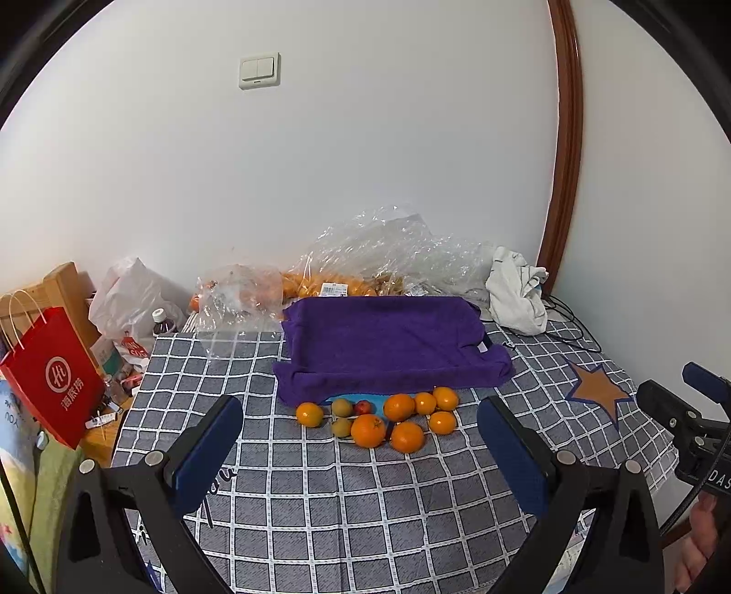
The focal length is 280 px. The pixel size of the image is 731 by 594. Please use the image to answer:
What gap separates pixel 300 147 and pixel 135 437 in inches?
24.12

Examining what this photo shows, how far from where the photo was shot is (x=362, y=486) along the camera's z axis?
26.9 centimetres

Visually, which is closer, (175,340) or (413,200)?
(175,340)

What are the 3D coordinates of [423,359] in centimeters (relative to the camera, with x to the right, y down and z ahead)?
(10.3, 6.9, 45.3)

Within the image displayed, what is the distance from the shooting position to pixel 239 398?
1.197 feet

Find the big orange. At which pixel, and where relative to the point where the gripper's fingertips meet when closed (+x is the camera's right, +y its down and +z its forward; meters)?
(368, 430), offset (0.009, 0.097, 0.179)

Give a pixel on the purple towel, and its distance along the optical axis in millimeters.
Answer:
[388,337], 497 millimeters

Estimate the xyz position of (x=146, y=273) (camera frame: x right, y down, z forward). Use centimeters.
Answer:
(-48.7, -10.0, 49.4)

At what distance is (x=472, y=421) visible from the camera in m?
0.346

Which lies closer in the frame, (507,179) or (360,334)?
(360,334)

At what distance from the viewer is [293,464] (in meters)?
0.291

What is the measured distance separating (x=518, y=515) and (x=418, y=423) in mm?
182

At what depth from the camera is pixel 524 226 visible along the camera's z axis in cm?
66.8

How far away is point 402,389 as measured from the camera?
0.390 meters

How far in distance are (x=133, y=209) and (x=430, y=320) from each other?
0.771 meters

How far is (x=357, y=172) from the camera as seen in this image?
0.554 meters

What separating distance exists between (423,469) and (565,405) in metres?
0.271

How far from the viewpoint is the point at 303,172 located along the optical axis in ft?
1.772

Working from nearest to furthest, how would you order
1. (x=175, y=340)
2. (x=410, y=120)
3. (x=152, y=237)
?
(x=175, y=340)
(x=410, y=120)
(x=152, y=237)
